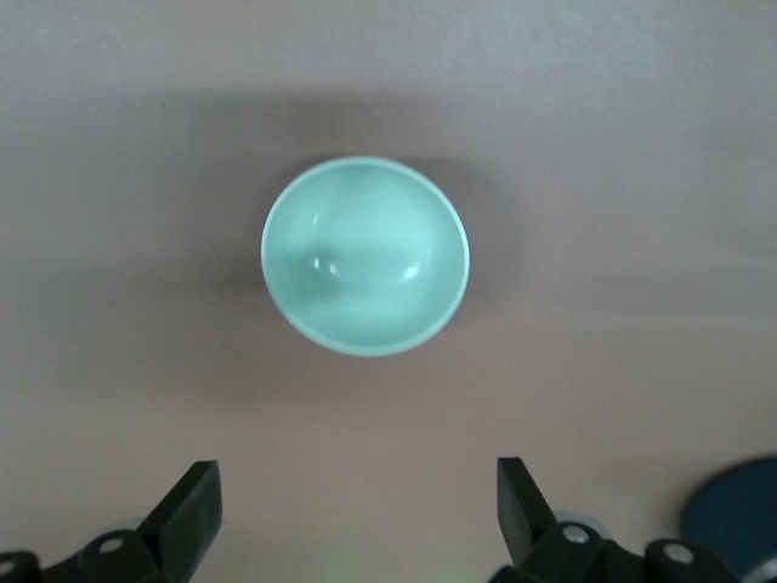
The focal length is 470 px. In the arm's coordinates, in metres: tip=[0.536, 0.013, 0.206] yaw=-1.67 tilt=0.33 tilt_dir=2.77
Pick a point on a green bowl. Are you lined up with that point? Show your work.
Green bowl: pixel (366, 252)
Spot straight below the gripper: (398, 259)
Offset right in the image ≈ -0.025 m
Offset up in the image ≈ 0.006 m
Image right, in the arm's axes = (cos(yaw), sin(yaw)) = (cos(-1.67), sin(-1.67)) = (-0.099, -0.995)
Image up, in the arm's axes = (-sin(yaw), cos(yaw)) = (0.995, -0.099)
Move = offset right * image right + offset up * image up = -0.025 * (-0.099, -0.995) + 0.006 * (0.995, -0.099) = (0.008, 0.024) m
Goal = tip + move = (0.536, 0.013) + (0.008, 0.024) = (0.544, 0.037) m
Distance to move = sqrt(0.008^2 + 0.024^2) = 0.025 m
Lined up (within 0.02 m)? 0.025 >= 0.02, so no
